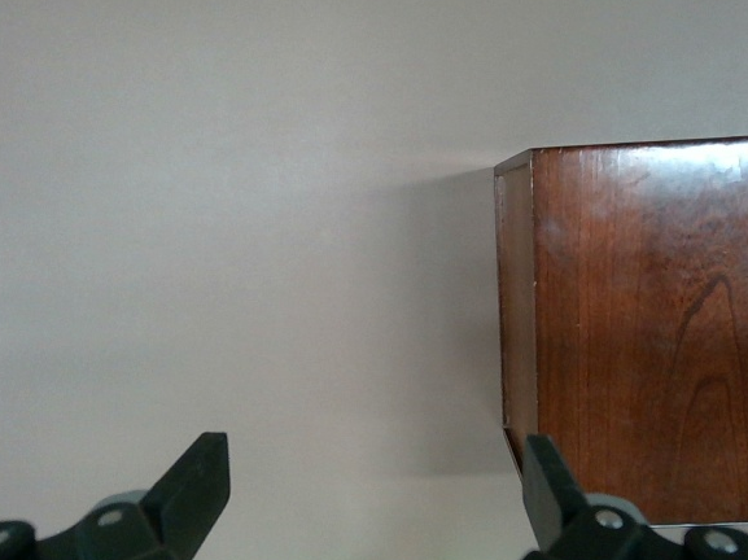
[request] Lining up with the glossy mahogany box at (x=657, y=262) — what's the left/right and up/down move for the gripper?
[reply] Translate 22.1 centimetres right and 4.7 centimetres up.
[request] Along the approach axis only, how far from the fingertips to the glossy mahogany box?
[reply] It's 26.2 centimetres.
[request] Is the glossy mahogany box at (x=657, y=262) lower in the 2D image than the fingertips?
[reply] No.
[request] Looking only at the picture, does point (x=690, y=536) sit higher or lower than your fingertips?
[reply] In the picture, point (x=690, y=536) appears lower than the fingertips.
